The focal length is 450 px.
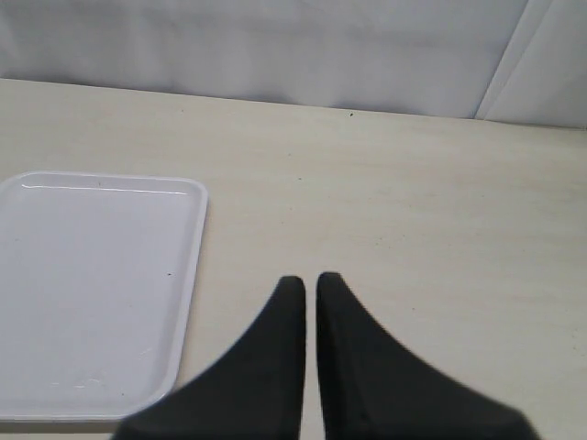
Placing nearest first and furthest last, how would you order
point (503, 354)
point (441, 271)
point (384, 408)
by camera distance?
point (384, 408) → point (503, 354) → point (441, 271)

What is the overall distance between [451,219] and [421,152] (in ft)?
0.489

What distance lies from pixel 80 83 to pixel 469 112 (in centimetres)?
59.7

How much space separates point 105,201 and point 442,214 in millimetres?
358

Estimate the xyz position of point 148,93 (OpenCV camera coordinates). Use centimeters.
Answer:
(-21.8, -16.4, 68.8)

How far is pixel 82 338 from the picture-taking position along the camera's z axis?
1.074 feet

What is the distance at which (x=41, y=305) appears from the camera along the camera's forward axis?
13.61 inches

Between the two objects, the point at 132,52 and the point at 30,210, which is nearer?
the point at 30,210

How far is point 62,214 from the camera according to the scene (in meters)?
0.443

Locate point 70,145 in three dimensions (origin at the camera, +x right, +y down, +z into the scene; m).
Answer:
(-0.262, -0.066, 0.537)

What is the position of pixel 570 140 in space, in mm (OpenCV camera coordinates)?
(429, -94, 702)

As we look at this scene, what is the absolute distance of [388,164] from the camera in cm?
58.1

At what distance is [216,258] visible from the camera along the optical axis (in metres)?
0.407

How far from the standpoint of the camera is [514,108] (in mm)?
687

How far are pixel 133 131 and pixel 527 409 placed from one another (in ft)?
1.680

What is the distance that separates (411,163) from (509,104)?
217 millimetres

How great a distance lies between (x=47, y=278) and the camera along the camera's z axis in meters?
0.369

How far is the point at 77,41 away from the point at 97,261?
414 millimetres

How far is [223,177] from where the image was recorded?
51.6 centimetres

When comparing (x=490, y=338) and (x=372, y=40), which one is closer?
(x=490, y=338)

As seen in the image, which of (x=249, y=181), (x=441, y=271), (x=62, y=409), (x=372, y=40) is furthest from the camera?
(x=372, y=40)

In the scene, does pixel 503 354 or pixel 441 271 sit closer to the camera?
pixel 503 354

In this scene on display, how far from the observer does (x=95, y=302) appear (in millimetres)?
355
